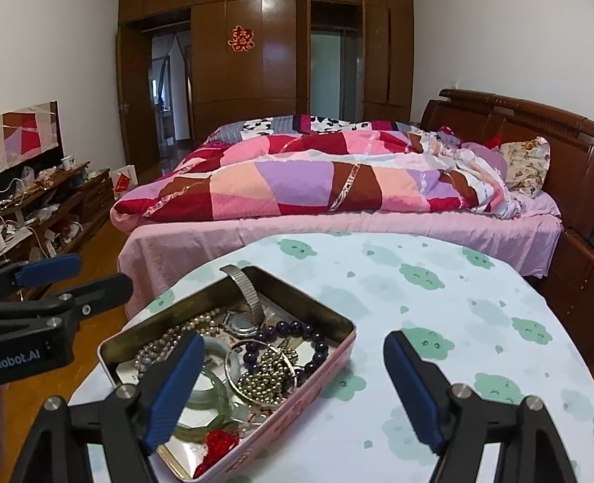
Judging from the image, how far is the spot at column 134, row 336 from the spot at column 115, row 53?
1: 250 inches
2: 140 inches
2: 140 inches
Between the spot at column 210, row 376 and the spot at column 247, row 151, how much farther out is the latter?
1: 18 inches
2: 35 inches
2: 35 inches
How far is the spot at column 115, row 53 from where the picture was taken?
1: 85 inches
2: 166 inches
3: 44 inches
1: 85 inches
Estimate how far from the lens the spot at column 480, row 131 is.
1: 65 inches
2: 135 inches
1: 65 inches
